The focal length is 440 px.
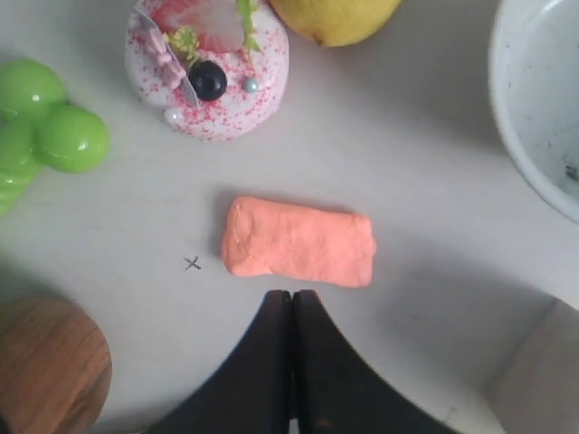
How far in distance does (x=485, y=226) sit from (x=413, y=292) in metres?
0.048

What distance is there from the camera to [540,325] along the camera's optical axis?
0.221 meters

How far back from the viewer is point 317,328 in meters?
0.094

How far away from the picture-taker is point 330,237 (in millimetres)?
214

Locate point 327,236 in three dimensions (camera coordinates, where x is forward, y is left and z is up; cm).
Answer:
(21.4, -1.9, -1.8)

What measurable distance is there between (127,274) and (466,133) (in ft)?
0.612

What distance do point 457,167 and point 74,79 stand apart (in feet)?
0.643

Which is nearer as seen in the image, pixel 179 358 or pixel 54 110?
pixel 54 110

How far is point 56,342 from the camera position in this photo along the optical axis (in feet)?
0.642

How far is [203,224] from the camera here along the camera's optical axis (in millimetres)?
231

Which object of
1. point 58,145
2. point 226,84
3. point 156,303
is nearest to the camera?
point 226,84

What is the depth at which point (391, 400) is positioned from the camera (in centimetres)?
6.9

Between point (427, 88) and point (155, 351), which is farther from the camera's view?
point (155, 351)

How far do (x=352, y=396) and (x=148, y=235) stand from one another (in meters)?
0.184

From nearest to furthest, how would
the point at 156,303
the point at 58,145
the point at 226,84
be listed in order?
the point at 226,84 → the point at 58,145 → the point at 156,303

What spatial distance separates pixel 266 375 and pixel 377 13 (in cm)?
14.3

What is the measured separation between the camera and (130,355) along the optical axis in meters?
0.242

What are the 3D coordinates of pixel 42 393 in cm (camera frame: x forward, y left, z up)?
(17.5, 9.6, -7.5)

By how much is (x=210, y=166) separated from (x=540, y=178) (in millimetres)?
146

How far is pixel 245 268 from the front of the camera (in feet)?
0.720

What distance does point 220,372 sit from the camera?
78 millimetres

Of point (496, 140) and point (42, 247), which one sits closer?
point (496, 140)

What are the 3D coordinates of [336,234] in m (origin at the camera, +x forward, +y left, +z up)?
(0.214, -0.024, -0.017)
